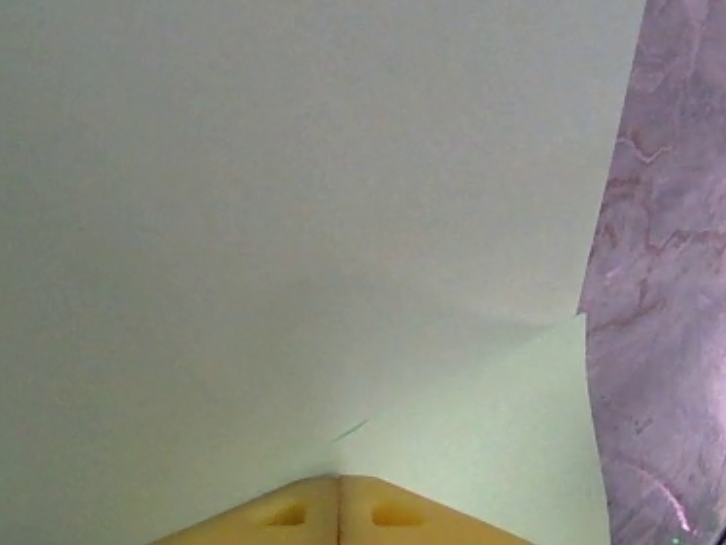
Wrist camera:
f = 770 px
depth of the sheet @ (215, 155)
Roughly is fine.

63 millimetres

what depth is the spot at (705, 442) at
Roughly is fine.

272 millimetres

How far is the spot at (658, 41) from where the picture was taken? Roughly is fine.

123 millimetres

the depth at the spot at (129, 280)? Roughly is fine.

61 millimetres

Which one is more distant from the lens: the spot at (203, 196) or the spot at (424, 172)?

the spot at (424, 172)

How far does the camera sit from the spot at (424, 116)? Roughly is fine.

83 millimetres

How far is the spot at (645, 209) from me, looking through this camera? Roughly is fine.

146 millimetres

